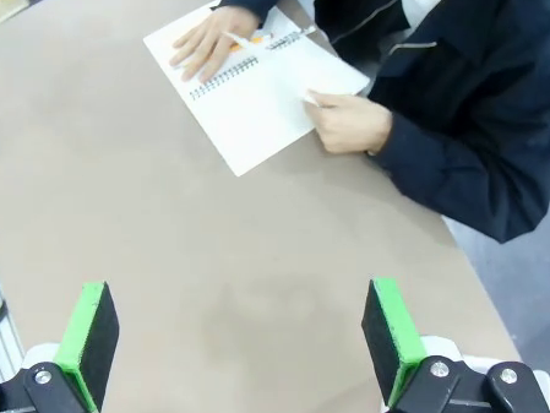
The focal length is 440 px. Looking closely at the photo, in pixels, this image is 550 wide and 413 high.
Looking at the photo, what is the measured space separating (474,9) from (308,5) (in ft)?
1.117

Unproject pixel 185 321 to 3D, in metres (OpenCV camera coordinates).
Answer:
(-0.114, 0.148, 0.550)

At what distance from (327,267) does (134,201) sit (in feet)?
0.924

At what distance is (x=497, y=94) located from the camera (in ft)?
1.568

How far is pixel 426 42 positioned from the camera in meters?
0.513

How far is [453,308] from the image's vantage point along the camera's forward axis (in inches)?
21.40

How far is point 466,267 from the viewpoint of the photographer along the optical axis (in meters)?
0.562

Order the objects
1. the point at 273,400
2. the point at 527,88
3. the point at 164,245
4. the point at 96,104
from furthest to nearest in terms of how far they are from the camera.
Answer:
the point at 96,104, the point at 164,245, the point at 273,400, the point at 527,88

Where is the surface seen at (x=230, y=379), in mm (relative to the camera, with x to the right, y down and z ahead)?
(-55, 215, 525)

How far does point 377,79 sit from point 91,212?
0.458 metres

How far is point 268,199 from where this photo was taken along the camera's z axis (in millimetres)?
600

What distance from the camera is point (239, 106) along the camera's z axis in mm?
648

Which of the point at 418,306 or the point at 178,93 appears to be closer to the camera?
the point at 418,306

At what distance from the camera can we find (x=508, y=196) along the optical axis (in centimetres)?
51.3

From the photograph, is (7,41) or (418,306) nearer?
(418,306)

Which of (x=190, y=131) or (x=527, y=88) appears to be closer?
(x=527, y=88)

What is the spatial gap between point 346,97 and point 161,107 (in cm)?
27.9

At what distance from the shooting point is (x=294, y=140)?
24.72 inches

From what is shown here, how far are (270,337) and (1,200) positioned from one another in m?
0.463

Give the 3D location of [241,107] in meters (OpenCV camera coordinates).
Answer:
(-0.049, -0.147, 0.647)

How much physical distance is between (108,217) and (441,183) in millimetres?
453

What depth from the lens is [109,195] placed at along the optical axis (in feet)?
1.999

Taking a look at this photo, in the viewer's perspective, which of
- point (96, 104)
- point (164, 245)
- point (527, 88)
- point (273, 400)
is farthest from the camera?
point (96, 104)
